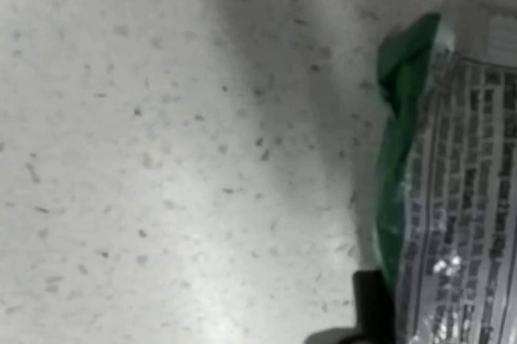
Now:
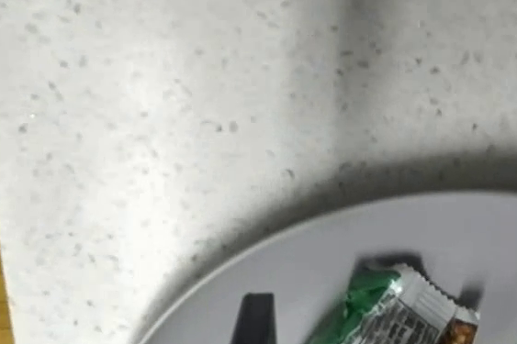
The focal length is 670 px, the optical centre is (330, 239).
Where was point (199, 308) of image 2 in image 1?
out of view
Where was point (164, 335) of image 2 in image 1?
out of view
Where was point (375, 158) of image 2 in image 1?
out of view
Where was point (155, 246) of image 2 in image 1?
out of view
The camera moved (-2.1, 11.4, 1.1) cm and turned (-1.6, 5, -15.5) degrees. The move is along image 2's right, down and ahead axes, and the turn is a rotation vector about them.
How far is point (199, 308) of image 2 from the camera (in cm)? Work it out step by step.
Same point in image 1: out of view, so can't triangulate
Depth ≈ 22.7 cm
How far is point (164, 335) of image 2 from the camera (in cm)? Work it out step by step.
Same point in image 1: out of view, so can't triangulate
Depth ≈ 22.9 cm
